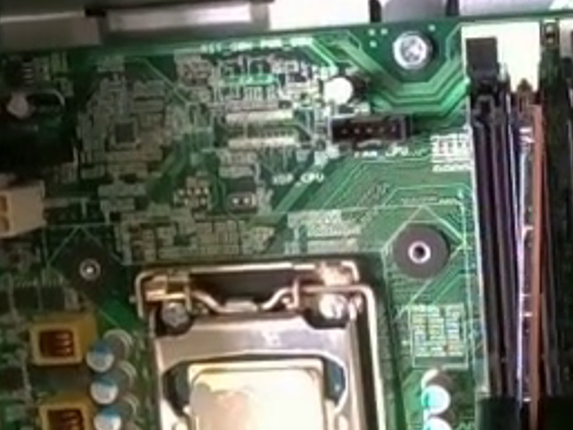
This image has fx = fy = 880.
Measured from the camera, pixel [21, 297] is 216 mm away.
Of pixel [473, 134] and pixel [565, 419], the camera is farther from pixel [473, 134].
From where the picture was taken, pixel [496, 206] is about 180 mm away.
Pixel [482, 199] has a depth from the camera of 180 mm.
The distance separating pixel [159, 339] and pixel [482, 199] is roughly 78 mm.
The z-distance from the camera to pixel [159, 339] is 205 mm.
